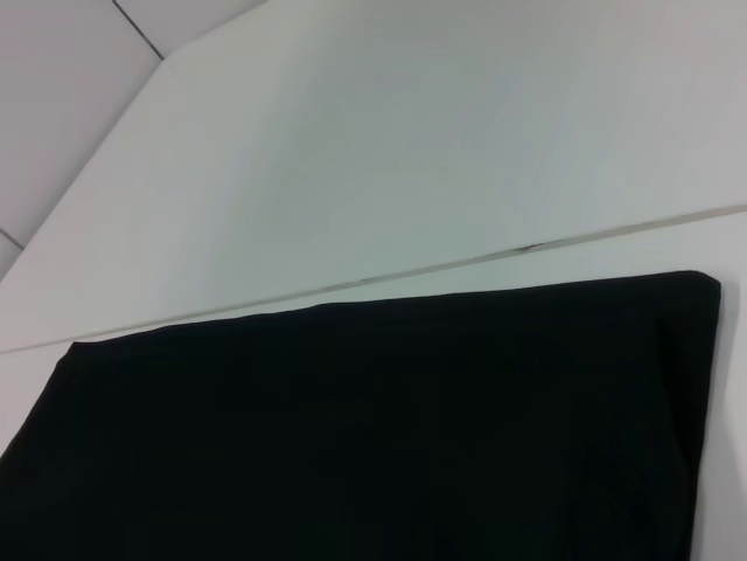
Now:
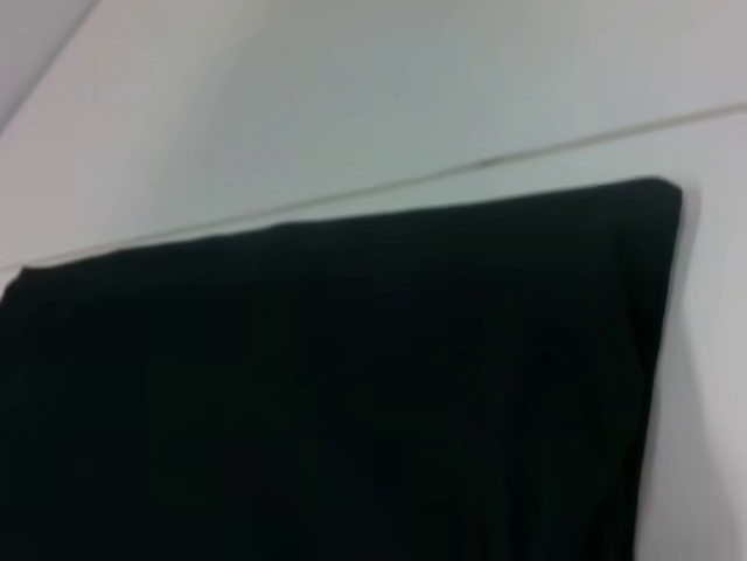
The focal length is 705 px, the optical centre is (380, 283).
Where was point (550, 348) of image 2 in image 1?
[591, 444]
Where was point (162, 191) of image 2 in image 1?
[209, 268]
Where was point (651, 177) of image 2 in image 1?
[689, 270]
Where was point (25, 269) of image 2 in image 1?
[75, 344]
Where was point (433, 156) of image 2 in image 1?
[471, 241]
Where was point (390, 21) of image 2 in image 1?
[429, 108]
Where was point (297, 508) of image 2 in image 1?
out of view
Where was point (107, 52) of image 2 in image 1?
[159, 131]
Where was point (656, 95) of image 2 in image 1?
[692, 187]
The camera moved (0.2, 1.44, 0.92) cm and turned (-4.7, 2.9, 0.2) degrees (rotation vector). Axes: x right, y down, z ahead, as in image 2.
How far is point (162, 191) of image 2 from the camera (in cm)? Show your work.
Same point in image 1: (209, 268)
Lens distortion: small
With the camera's turn undone = (209, 268) rotated by (4.7, -2.9, -0.2) degrees = (170, 210)
Disparity in y = 210 - 191 = 19 px
Pixels from centre = 210 - 283 = -73 px
Depth = (focal length × move down - pixels from centre × move ahead) / disparity = (705 × 1.44 - (-73) × 0.92) / 19 = (1015.2 - (-67.16)) / 19 = 1082.36 / 19 = 57.0 cm
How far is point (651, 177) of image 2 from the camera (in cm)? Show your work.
Same point in image 1: (689, 270)
Lens distortion: small
With the camera's turn undone = (689, 270) rotated by (4.7, -2.9, -0.2) degrees = (649, 212)
Disparity in y = 212 - 177 = 35 px
Pixels from centre = 212 - 283 = -71 px
Depth = (focal length × move down - pixels from centre × move ahead) / disparity = (705 × 1.44 - (-71) × 0.92) / 35 = (1015.2 - (-65.32)) / 35 = 1080.52 / 35 = 30.9 cm
